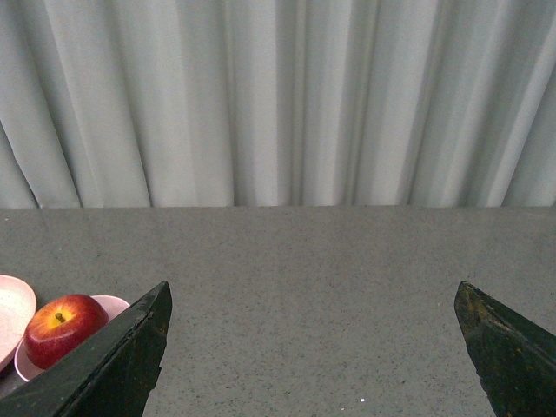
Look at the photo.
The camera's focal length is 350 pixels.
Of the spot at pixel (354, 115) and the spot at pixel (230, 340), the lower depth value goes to the spot at pixel (230, 340).
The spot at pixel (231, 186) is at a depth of 28 inches.
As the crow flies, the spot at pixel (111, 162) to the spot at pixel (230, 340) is 17 inches.
